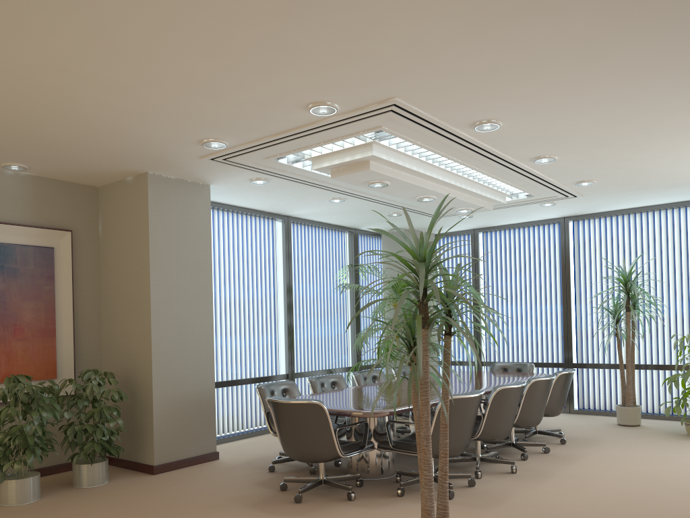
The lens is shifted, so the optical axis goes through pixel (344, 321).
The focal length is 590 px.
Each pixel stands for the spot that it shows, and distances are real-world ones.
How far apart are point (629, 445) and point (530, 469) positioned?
5.72 feet

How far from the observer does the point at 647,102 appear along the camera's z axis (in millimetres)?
4430

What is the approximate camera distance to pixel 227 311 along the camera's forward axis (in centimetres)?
773

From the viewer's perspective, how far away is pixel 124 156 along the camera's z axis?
5.43m

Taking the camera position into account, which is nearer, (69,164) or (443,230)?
(69,164)

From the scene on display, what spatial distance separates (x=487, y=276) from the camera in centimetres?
1017

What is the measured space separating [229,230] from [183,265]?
1.62m

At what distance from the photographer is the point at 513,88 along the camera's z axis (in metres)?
4.10

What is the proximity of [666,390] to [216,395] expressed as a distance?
20.7 ft

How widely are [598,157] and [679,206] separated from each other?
10.5ft

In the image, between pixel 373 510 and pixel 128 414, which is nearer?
pixel 373 510

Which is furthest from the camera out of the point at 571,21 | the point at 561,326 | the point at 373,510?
the point at 561,326

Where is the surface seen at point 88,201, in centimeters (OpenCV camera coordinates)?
(-279, -131, 646)

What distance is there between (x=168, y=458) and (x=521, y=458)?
3636 millimetres

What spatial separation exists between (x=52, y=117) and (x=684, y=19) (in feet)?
13.8

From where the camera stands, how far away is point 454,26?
10.6 feet

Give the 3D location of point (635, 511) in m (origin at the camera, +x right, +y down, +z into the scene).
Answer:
(2.16, 1.41, 4.43)

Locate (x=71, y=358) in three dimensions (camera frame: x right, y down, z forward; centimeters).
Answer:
(-286, 38, 621)

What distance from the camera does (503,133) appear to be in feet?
16.6

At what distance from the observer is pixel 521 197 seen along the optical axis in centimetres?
771

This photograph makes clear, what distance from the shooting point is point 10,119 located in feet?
14.6

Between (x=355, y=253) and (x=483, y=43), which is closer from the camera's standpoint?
(x=483, y=43)

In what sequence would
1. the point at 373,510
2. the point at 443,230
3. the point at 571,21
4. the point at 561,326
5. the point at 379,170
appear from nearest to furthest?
the point at 571,21 → the point at 373,510 → the point at 379,170 → the point at 561,326 → the point at 443,230
